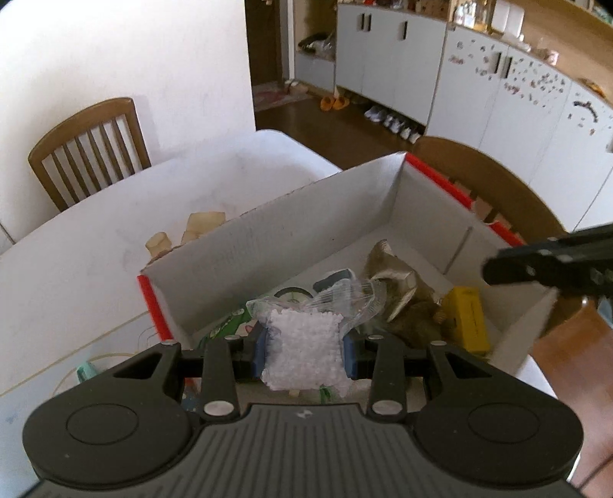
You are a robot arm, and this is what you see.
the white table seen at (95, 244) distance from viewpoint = 34 centimeters
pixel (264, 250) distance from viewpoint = 25 centimeters
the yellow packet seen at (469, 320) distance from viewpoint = 24 centimeters
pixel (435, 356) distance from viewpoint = 8 centimeters
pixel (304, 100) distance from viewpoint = 244 centimeters
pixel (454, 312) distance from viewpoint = 25 centimeters
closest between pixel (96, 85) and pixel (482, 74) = pixel (96, 85)
